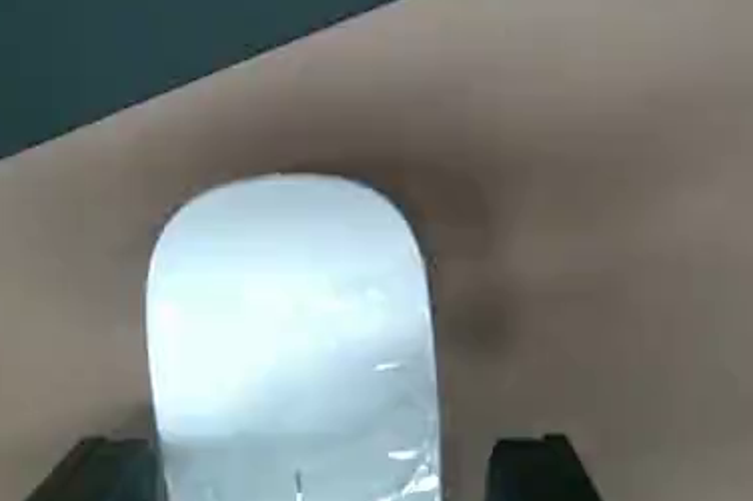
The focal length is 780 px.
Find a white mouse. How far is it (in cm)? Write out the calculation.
Pixel: (289, 339)
Edge pixels: (158, 418), (437, 394)
Apparent size = sqrt((437 - 158)^2 + (418 - 394)^2) = 280 px
Actual size ≈ 5.7 cm
Depth = focal length * actual size / apparent size = 780 * 5.7 / 280 = 15.9 cm
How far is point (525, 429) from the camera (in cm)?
17.7
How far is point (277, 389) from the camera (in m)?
0.153
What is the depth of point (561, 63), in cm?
15.6
